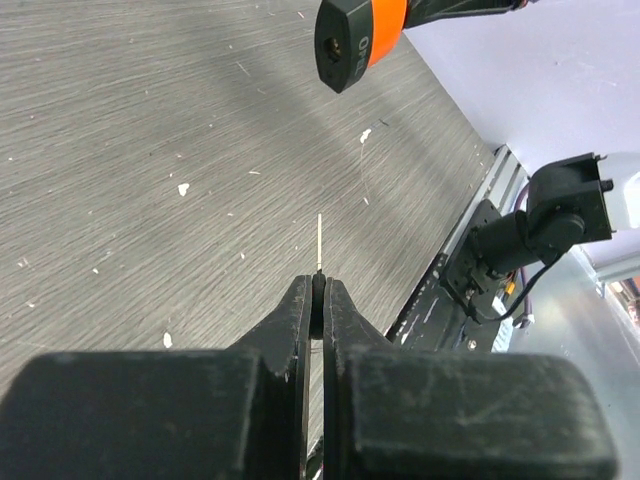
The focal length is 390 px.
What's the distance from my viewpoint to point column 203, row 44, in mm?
345 mm.
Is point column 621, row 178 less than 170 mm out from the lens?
No.
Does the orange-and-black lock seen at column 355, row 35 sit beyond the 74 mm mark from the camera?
Yes.
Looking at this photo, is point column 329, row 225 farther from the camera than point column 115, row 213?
Yes.
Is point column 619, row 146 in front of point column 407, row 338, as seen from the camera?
No.
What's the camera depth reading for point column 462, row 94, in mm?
678 mm.
